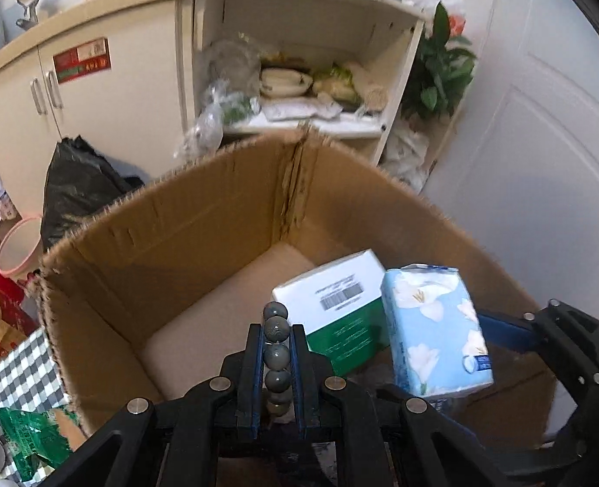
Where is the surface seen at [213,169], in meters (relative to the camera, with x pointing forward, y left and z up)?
(0.165, 0.055, 0.049)

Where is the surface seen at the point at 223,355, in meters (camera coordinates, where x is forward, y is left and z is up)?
(0.219, 0.067, -0.101)

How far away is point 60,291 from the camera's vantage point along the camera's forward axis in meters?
0.10

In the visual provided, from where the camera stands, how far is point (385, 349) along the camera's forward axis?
18.9cm

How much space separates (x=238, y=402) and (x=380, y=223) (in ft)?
0.58

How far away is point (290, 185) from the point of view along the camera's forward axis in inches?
9.46

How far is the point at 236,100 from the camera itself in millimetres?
527

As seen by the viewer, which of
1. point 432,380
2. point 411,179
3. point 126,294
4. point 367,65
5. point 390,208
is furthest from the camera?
point 411,179

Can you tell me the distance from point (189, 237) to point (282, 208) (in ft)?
0.34

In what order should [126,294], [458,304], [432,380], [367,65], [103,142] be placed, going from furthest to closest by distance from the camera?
[367,65] → [103,142] → [126,294] → [458,304] → [432,380]

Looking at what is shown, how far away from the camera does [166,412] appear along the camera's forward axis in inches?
2.44

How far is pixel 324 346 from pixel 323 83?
2.381ft

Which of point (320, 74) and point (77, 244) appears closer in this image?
point (77, 244)

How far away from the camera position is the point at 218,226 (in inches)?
8.12

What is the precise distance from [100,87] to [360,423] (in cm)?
65.0

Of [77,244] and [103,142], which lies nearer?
[77,244]

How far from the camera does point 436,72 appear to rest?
0.54 m

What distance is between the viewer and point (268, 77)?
63.2 centimetres

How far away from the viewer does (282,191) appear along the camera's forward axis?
0.795 feet

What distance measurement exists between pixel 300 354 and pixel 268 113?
620 mm

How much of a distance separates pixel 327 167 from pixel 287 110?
1.553 feet

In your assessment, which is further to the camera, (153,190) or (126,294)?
(126,294)

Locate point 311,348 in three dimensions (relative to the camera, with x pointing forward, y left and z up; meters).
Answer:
(0.163, -0.009, -0.067)
